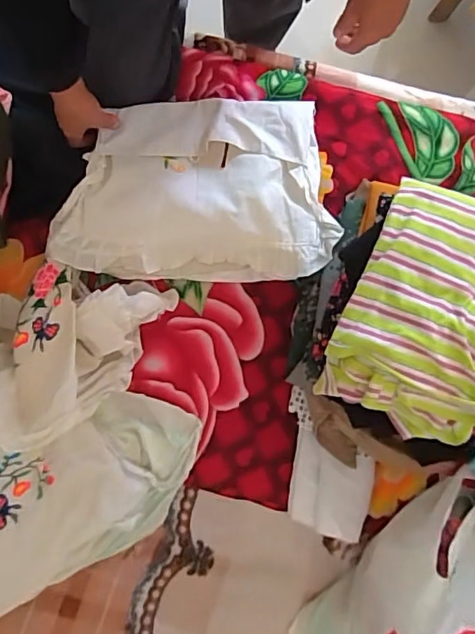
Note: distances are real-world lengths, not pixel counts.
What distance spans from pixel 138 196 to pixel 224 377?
0.926 feet

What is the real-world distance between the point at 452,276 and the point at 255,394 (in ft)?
1.052

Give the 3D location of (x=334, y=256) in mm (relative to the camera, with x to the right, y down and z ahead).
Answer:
(126, -86, 670)

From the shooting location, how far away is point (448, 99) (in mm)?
848

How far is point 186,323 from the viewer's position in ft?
2.419

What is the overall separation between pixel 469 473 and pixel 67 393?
1.640ft

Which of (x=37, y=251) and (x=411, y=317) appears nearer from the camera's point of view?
(x=411, y=317)

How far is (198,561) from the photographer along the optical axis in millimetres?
828

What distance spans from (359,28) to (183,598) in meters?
0.803

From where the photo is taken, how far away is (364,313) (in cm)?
57.0

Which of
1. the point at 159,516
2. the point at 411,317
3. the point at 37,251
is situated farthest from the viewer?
the point at 159,516

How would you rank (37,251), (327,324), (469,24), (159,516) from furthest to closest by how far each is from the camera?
(469,24) → (159,516) → (37,251) → (327,324)

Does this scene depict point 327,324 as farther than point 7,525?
No

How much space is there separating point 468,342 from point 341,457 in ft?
0.897

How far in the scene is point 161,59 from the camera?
0.671m

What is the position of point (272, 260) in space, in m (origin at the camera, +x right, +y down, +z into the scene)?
(0.045, -0.081, 0.679)

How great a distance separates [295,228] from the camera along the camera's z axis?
681mm

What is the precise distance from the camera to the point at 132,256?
686mm

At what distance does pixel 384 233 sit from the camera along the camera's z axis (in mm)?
574

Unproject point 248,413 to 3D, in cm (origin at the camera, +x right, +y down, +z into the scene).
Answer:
(1.3, 12.3, 75.8)

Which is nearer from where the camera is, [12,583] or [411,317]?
[411,317]

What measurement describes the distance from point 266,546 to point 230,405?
0.229 meters

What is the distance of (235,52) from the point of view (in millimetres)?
794
